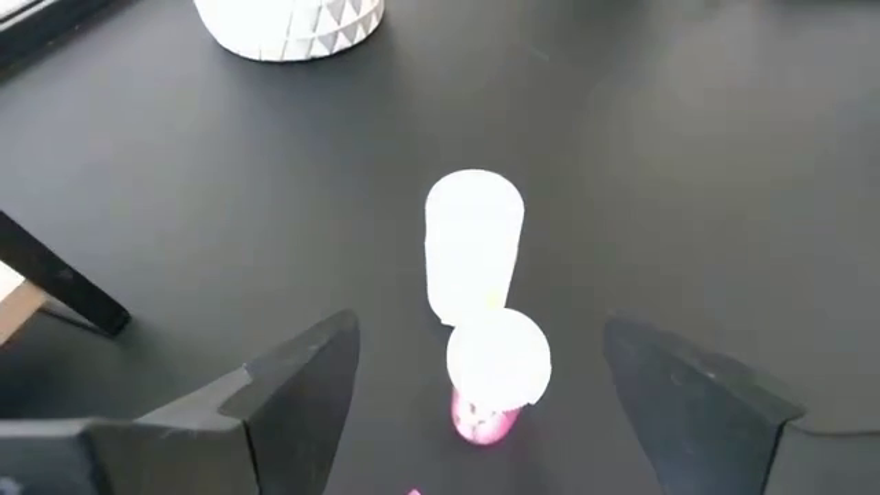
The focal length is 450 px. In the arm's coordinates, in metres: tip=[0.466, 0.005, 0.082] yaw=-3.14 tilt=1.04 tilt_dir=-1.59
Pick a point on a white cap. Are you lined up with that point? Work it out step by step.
White cap: pixel (499, 365)
Spot straight below the gripper: (482, 341)
Offset right in the picture ≈ 0.004 m
Offset up in the picture ≈ -0.006 m
Picture right, in the arm's axes = (cos(yaw), sin(yaw)) = (cos(-3.14), sin(-3.14)) = (-1.000, -0.002)
Picture up, in the arm's axes = (-sin(yaw), cos(yaw)) = (0.002, -1.000)
Move = offset right × picture right + offset up × picture up = 0.004 × (-1.000, -0.002) + (-0.006) × (0.002, -1.000) = (-0.004, 0.006) m
Goal = tip + move = (0.466, 0.005) + (-0.004, 0.006) = (0.462, 0.011) m
Length of the move = √((-0.004)² + 0.006²) = 0.007 m
Lined up (within 0.02 m)? 0.007 < 0.02, so yes
